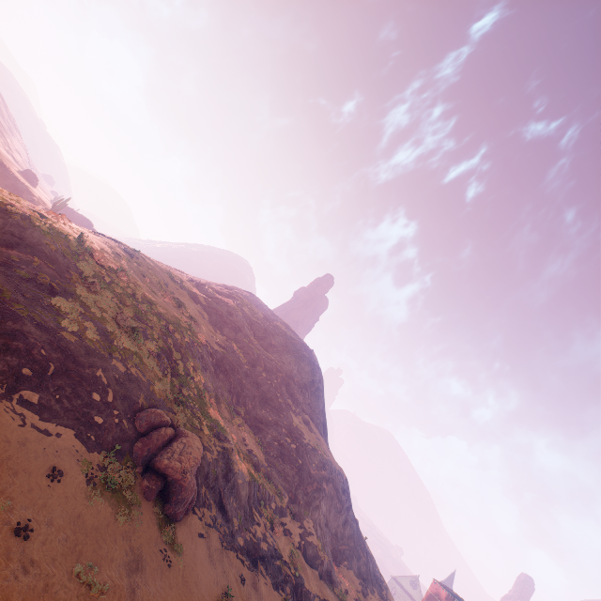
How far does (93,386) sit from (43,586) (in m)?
8.33

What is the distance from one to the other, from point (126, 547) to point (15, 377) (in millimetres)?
8138

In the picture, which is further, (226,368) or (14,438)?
(226,368)

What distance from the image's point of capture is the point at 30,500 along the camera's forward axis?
32.1ft

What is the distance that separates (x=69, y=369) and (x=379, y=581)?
155 feet

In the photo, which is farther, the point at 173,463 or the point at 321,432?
the point at 321,432

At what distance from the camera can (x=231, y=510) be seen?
19.9 meters

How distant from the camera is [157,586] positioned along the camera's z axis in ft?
38.3

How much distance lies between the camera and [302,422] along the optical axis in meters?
43.8

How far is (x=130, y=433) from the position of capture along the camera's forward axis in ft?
51.1

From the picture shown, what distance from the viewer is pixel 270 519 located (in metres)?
24.1

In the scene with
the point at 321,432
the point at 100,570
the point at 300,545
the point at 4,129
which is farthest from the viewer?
the point at 4,129

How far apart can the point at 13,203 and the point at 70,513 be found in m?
17.9

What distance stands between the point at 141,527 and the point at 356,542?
36.2 meters

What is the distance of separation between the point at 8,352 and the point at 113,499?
754 centimetres

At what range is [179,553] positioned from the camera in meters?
14.1

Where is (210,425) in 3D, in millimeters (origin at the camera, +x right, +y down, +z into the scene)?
(-6855, 9582, 22969)

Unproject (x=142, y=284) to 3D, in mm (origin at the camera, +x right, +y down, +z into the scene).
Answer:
(-14480, -1504, 27500)

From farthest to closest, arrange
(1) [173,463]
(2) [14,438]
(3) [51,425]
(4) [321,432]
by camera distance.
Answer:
1. (4) [321,432]
2. (1) [173,463]
3. (3) [51,425]
4. (2) [14,438]

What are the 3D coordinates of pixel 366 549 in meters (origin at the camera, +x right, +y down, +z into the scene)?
(8.81, 33.19, 40.00)

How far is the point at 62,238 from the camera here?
1962 cm

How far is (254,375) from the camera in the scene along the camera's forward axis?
39.6m

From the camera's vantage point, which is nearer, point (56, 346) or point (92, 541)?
point (92, 541)
